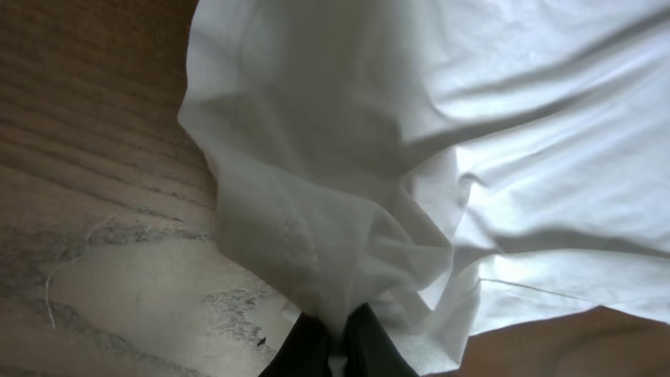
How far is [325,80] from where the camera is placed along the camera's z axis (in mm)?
156

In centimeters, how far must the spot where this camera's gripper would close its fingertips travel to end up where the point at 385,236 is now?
7.4

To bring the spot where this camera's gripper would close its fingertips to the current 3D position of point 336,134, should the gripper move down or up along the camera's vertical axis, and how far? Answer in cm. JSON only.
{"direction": "up", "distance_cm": 6.0}

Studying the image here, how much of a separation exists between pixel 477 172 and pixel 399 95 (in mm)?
61

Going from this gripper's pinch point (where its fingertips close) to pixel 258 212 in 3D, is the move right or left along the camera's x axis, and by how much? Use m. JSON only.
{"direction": "left", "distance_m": 0.033}

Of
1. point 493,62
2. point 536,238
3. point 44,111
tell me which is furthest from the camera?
point 536,238

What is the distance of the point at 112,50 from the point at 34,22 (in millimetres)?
26

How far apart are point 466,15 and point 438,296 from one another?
14.3 cm

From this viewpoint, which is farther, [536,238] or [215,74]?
[536,238]

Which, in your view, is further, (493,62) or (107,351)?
(493,62)

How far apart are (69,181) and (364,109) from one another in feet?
0.421

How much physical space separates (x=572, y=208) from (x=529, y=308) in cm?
6.7

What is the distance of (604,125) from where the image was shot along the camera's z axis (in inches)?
7.78

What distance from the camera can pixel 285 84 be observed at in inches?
6.00

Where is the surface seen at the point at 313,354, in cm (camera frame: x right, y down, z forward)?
(-0.4, 3.0, 6.0)

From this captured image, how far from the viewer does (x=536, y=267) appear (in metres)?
0.203

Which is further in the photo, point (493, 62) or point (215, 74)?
point (493, 62)

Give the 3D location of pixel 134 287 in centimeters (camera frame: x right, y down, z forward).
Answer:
(-8.9, 4.3, 14.7)

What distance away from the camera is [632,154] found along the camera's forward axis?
20.6cm

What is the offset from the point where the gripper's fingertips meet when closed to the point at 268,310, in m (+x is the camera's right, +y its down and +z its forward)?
(-0.033, 0.026, 0.071)

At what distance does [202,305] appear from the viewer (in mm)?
157

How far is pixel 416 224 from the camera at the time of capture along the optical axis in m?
0.171

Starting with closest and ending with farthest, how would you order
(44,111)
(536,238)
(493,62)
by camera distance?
(44,111) < (493,62) < (536,238)

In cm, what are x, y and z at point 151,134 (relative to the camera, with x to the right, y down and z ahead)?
(-7.7, -2.3, 14.0)

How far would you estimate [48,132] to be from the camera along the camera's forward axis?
0.130 m

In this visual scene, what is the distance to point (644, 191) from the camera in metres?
0.212

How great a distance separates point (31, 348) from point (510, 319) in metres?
0.243
